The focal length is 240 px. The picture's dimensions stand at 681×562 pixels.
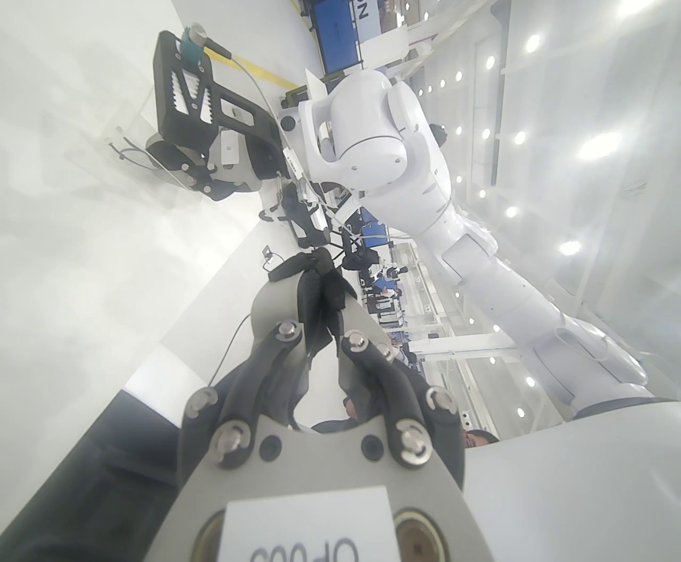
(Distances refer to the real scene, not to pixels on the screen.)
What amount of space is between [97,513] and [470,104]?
284.47 inches

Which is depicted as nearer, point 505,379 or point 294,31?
point 294,31

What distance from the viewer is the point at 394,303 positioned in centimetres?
545.0

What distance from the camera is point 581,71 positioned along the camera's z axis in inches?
125.90

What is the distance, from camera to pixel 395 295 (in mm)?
5405

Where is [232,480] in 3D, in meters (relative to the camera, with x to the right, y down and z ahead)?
(-0.022, 0.047, 0.055)

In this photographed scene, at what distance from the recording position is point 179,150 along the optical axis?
27.0 cm

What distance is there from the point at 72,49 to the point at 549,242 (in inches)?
225.33

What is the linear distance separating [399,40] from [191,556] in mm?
7265

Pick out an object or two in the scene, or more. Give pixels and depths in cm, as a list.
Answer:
- tray (125,133): 26.4 cm

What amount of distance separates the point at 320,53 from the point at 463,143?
3.700m

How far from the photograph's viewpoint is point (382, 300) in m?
5.431

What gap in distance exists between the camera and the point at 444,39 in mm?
5185

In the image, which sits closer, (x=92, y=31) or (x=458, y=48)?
(x=92, y=31)

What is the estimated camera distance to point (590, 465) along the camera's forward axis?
0.837ft

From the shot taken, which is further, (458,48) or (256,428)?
(458,48)

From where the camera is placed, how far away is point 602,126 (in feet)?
10.224

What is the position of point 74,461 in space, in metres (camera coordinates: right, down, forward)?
(-0.473, 0.340, 0.444)
